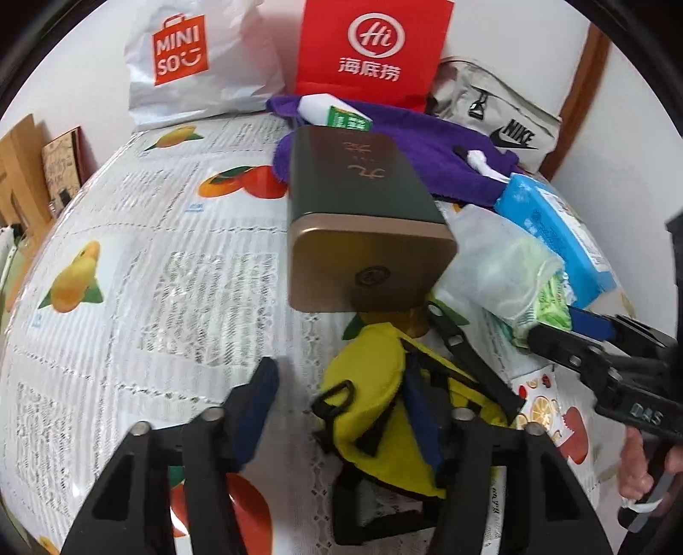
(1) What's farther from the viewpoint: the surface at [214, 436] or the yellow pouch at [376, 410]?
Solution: The yellow pouch at [376, 410].
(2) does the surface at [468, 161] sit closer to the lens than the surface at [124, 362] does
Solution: No.
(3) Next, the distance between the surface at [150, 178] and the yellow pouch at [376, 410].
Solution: Around 0.284 metres.
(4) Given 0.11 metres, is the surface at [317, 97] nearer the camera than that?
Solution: No.
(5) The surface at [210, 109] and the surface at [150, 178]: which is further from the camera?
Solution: The surface at [210, 109].
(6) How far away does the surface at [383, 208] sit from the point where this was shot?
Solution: Around 0.112 metres.
